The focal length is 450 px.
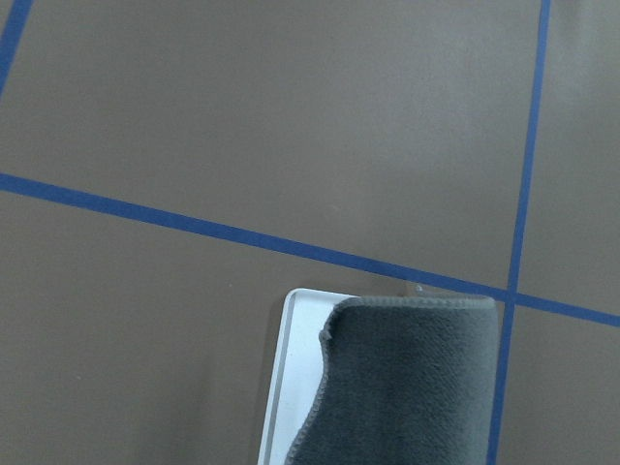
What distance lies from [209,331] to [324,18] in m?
0.246

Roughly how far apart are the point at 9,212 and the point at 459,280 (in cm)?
31.7

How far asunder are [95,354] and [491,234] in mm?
308

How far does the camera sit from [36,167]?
0.890ft

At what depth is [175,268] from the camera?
0.959 feet

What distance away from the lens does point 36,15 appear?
0.279 m

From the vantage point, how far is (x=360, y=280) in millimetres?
334

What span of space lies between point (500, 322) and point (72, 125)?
0.348 meters

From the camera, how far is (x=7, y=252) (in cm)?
26.3

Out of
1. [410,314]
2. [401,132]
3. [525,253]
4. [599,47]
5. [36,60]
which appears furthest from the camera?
[599,47]

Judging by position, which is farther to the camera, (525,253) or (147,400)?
(525,253)

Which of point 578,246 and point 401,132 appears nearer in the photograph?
point 401,132

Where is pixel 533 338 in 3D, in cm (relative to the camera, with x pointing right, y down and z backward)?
(18.9, 8.8, -38.1)

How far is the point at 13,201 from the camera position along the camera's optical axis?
0.266 meters

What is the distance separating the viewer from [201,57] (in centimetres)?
31.0

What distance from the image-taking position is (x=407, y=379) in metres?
0.223

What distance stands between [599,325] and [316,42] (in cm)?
35.0

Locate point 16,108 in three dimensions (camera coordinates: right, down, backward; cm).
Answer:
(-17.7, -7.7, -27.1)

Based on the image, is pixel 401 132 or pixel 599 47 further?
pixel 599 47

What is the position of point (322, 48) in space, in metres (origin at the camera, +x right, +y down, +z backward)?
(0.009, -0.141, -0.340)

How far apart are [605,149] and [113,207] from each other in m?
0.436

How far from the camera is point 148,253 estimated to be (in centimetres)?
28.8

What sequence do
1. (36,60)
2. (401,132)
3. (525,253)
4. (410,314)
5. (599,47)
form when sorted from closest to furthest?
(410,314), (36,60), (401,132), (525,253), (599,47)
